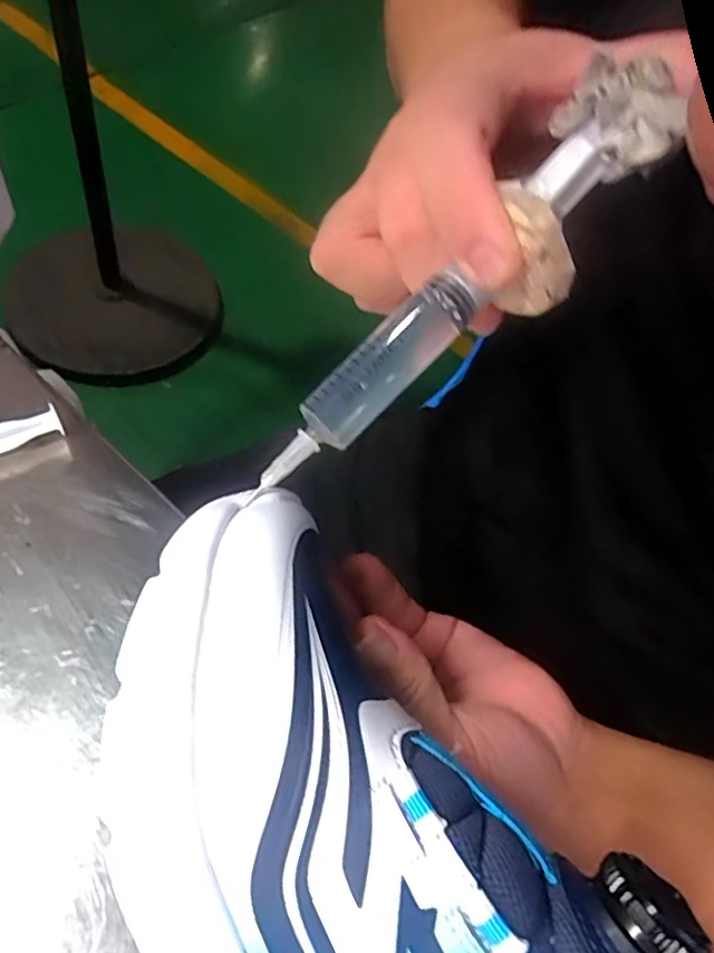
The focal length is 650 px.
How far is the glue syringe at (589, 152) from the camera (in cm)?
17.0
